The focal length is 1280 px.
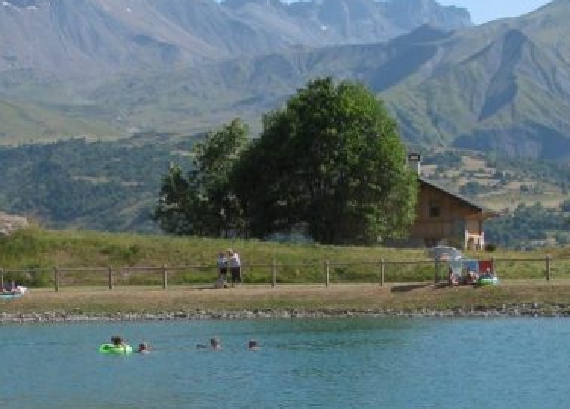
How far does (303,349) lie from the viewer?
6891cm

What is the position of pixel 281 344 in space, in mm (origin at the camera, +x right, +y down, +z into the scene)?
(-244, 7656, 70751)

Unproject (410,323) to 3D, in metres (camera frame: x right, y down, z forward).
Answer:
(7.58, 7.24, 79.62)

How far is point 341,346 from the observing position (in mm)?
69891

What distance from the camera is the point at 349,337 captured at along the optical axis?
73579mm

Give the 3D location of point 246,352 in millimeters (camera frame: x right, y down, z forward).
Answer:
(-2053, 7728, 67586)

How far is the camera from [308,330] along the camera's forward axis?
7647 centimetres

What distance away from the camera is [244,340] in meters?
72.7

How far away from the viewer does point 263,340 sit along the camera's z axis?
72.5m

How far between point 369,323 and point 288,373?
19325mm

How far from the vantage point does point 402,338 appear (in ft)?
237

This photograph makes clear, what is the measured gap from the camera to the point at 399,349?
68.1 metres

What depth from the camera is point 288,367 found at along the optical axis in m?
62.8
